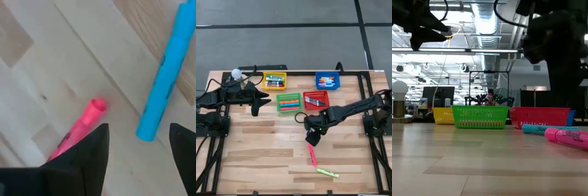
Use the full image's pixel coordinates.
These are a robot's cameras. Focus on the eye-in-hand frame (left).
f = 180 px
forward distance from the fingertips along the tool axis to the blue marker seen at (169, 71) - 46 mm
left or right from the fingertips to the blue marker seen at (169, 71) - right
